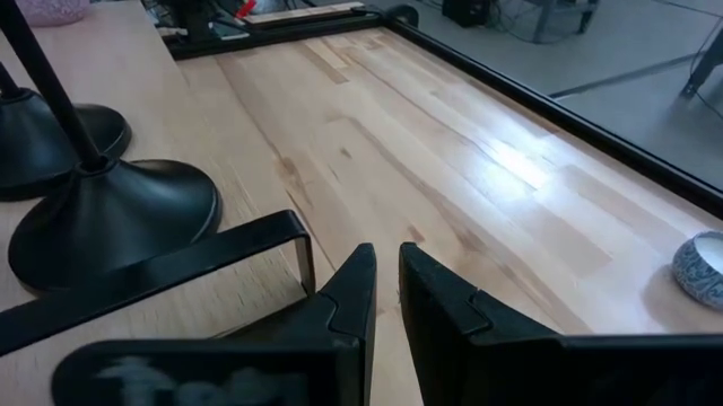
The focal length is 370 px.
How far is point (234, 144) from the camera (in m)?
0.437
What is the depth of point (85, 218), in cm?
11.3
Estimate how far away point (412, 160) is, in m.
0.420
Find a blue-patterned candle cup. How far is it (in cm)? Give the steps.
Position in the image: (698, 254)
Opposite edges: (697, 235), (697, 299)
Size in the image = 299 - 235 = 64 px
Physical size: about 5.1 cm
Distance from the camera = focal length * physical size / size in the image = 370 * 5.1 / 64 = 29.5 cm
